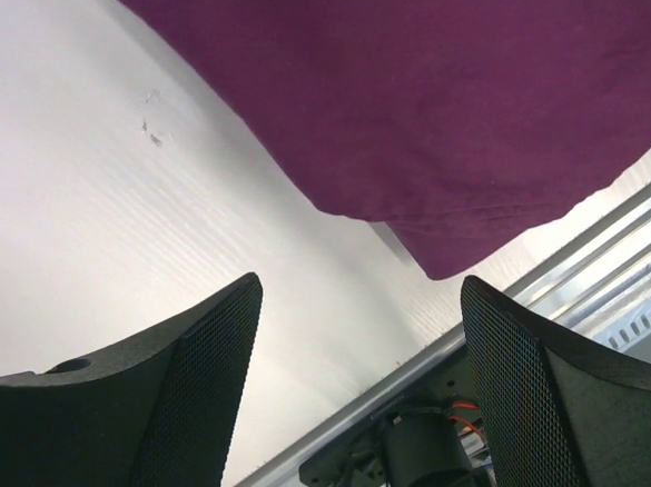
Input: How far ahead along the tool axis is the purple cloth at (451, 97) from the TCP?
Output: 9 cm
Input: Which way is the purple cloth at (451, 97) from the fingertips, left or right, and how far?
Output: Right by 4 cm
